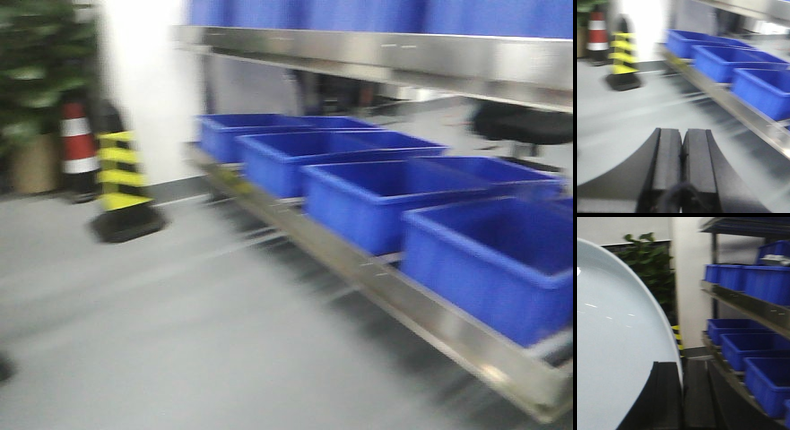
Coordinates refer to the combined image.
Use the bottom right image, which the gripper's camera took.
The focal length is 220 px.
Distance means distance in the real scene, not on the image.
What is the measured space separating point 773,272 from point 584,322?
94.9 centimetres

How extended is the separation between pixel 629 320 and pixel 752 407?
0.375 feet

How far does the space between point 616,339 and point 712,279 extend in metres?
1.689

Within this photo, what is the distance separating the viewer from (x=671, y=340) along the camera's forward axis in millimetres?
147

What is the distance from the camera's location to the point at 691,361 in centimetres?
10.3

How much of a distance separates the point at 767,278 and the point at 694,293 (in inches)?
47.00

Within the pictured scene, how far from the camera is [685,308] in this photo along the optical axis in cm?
220.7

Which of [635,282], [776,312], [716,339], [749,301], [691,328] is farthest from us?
[691,328]

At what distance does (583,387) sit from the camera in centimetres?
17.6

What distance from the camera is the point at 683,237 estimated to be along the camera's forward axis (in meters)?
2.019

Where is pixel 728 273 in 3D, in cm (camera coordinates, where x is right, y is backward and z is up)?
(30.4, -146.5, 33.5)

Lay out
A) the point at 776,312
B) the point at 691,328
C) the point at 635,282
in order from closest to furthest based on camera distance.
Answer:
the point at 635,282 < the point at 776,312 < the point at 691,328

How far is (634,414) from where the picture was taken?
0.070 meters

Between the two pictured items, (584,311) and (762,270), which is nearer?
(584,311)

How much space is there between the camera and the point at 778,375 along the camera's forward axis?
1378 millimetres

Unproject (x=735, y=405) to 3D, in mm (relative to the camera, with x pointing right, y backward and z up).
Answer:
(17, -75, -27)

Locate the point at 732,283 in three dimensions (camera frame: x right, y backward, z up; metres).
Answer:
(0.313, -1.416, 0.257)

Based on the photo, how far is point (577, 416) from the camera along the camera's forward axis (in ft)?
0.571

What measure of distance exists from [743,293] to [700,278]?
887mm

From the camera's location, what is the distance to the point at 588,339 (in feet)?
0.574

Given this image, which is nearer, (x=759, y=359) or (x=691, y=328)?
(x=759, y=359)

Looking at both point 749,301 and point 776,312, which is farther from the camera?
point 749,301

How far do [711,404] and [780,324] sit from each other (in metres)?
0.915
